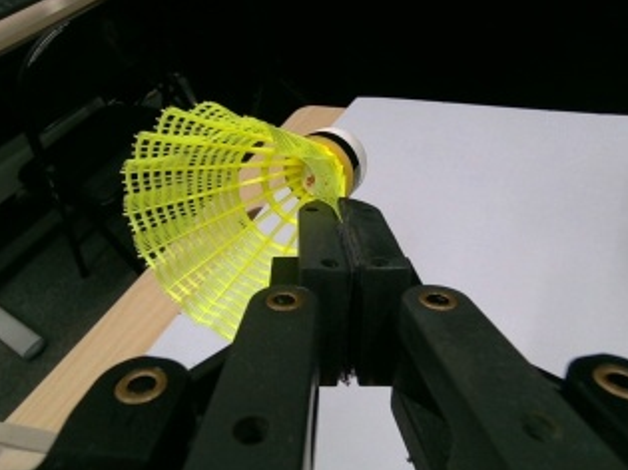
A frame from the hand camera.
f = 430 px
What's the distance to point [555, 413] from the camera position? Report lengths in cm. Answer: 5.1 cm, roughly.
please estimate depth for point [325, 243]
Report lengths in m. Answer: It's about 0.097 m away.
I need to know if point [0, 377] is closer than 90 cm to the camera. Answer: Nope.
